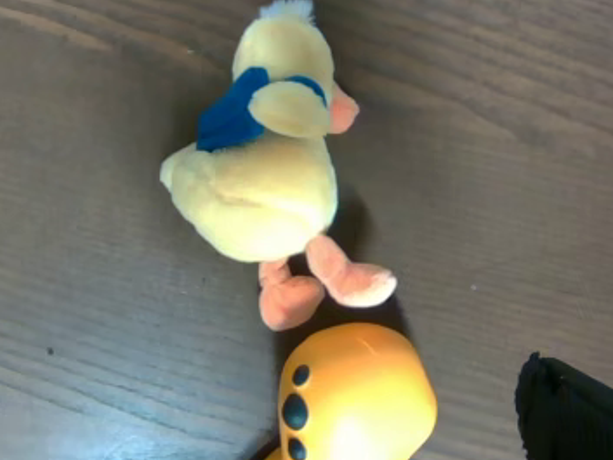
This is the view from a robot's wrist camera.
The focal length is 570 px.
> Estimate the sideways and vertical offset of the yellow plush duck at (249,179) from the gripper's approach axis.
right 0.1 centimeters and down 2.5 centimeters
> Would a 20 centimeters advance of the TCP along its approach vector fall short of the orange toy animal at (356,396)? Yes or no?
no
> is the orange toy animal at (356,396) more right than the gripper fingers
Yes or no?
yes
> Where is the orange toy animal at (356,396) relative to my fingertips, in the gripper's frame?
right 4.3 centimeters, down 9.7 centimeters and forward 9.1 centimeters
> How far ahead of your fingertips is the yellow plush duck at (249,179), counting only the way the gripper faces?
~13.5 centimeters
